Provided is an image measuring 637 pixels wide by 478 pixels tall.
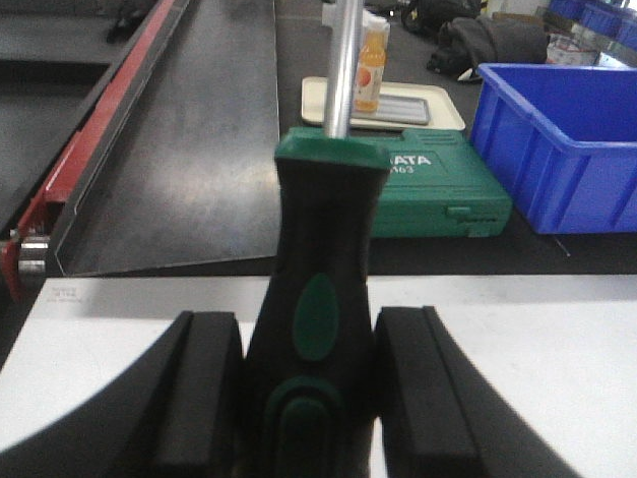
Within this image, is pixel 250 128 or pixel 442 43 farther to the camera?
pixel 442 43

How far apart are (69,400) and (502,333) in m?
0.562

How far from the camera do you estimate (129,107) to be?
3.298ft

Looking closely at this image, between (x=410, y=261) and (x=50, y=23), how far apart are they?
5.853ft

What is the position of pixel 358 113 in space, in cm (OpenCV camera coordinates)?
(9.4, -29.6, 117.6)

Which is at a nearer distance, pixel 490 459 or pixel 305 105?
pixel 490 459

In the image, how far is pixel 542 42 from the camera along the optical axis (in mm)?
1403

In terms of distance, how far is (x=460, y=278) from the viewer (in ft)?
2.641

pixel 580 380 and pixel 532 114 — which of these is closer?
pixel 580 380

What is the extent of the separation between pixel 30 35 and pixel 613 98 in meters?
1.827

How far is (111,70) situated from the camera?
51.82 inches

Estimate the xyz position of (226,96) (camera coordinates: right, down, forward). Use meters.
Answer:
(-0.211, -0.326, 1.132)

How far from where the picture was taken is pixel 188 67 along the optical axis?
127.7cm

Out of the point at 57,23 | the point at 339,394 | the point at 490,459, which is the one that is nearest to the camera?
the point at 490,459

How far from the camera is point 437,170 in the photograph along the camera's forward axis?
84.1cm

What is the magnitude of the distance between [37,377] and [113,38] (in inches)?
59.20

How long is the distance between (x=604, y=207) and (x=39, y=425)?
84.4cm

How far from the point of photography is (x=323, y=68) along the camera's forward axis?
140.2 centimetres

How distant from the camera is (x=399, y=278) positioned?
2.607 feet

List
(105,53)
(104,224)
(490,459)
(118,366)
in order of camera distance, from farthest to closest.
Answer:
1. (105,53)
2. (104,224)
3. (118,366)
4. (490,459)

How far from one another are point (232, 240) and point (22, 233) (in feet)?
1.085

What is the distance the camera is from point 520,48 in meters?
1.386

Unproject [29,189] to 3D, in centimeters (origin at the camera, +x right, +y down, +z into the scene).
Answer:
(-50.1, -8.6, 86.5)
